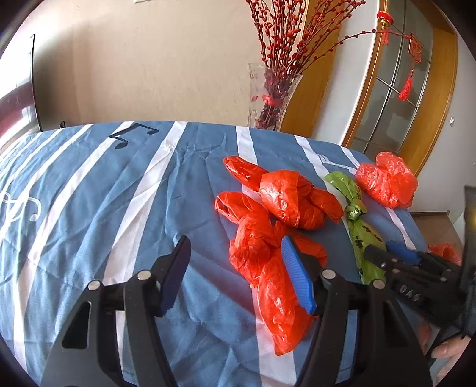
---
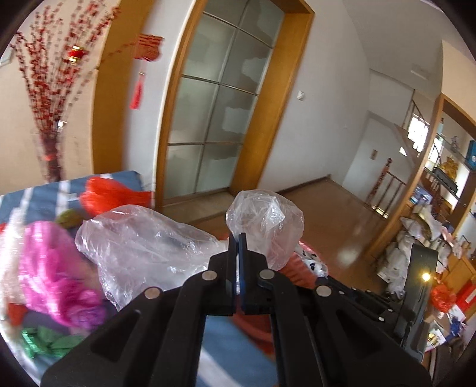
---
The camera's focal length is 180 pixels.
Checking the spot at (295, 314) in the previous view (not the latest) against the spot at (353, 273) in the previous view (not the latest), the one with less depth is the spot at (295, 314) in the previous view (not the latest).
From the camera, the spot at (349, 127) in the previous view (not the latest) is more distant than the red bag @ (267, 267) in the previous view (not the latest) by 24.0 in.
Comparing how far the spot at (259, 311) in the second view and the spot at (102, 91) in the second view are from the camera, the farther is the spot at (102, 91) in the second view.
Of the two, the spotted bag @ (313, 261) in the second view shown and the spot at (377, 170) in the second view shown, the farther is the spot at (377, 170) in the second view shown.
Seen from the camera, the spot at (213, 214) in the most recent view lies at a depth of 63.5 in.
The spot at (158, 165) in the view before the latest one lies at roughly 9.3 in from the camera.
